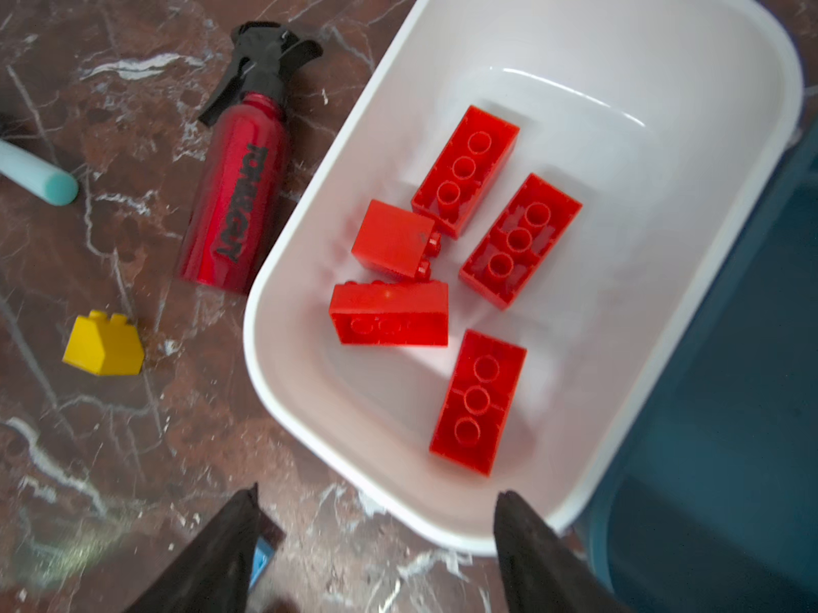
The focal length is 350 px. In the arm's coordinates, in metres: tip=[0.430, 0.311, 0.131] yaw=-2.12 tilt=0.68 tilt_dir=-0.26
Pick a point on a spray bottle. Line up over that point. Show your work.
Spray bottle: pixel (239, 212)
Going straight down, the gripper lands at: (409, 438)
Offset right in the image ≈ -0.093 m
Offset up in the image ≈ 0.120 m
Image right, in the arm's axes = (cos(yaw), sin(yaw)) = (cos(-2.12), sin(-2.12)) = (-0.522, -0.853)
Image up, in the arm's axes = (-sin(yaw), cos(yaw)) = (0.853, -0.522)
Move = offset right · image right + offset up · image up = -0.093 · (-0.522, -0.853) + 0.120 · (0.853, -0.522) = (0.151, 0.017) m
Goal = tip + move = (0.430, 0.311) + (0.151, 0.017) = (0.581, 0.328) m
Length of the move = √(0.151² + 0.017²) = 0.152 m
Lined up already (within 0.02 m)? 0.152 ≥ 0.02, so no
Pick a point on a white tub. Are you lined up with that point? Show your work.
White tub: pixel (638, 318)
Going straight down, the gripper lands at: (409, 438)
Offset right in the image ≈ 0.106 m
Offset up in the image ≈ 0.055 m
Image right, in the arm's axes = (cos(yaw), sin(yaw)) = (cos(-2.12), sin(-2.12)) = (-0.522, -0.853)
Image up, in the arm's axes = (-sin(yaw), cos(yaw)) = (0.853, -0.522)
Move = offset right · image right + offset up · image up = 0.106 · (-0.522, -0.853) + 0.055 · (0.853, -0.522) = (-0.008, -0.119) m
Goal = tip + move = (0.430, 0.311) + (-0.008, -0.119) = (0.422, 0.192) m
Length of the move = √((-0.008)² + (-0.119)²) = 0.119 m
Lined up (within 0.02 m)? 0.119 ≥ 0.02, so no
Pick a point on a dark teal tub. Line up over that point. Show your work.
Dark teal tub: pixel (769, 372)
Going straight down, the gripper lands at: (409, 438)
Offset right in the image ≈ 0.180 m
Offset up in the image ≈ 0.034 m
Image right, in the arm's axes = (cos(yaw), sin(yaw)) = (cos(-2.12), sin(-2.12)) = (-0.522, -0.853)
Image up, in the arm's axes = (-sin(yaw), cos(yaw)) = (0.853, -0.522)
Move = offset right · image right + offset up · image up = 0.180 · (-0.522, -0.853) + 0.034 · (0.853, -0.522) = (-0.065, -0.171) m
Goal = tip + move = (0.430, 0.311) + (-0.065, -0.171) = (0.365, 0.140) m
Length of the move = √((-0.065)² + (-0.171)²) = 0.183 m
Lined up already (within 0.02 m)? 0.183 ≥ 0.02, so no
